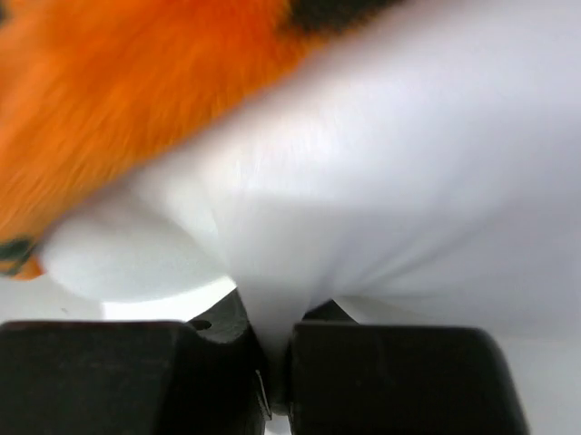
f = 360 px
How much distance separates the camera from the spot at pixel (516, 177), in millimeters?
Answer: 116mm
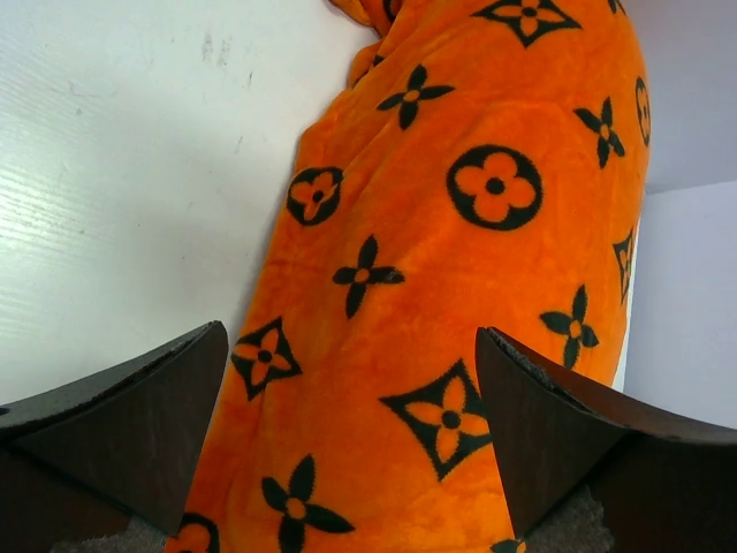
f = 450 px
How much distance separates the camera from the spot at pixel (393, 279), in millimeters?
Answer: 274mm
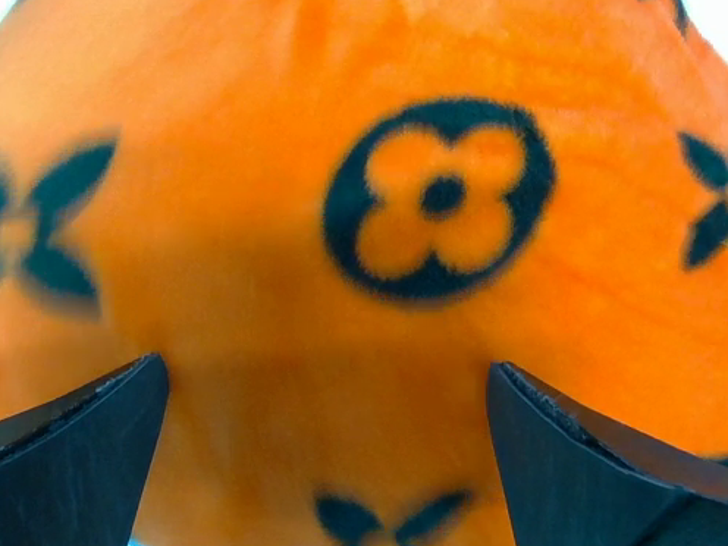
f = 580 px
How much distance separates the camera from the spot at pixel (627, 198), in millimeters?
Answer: 159mm
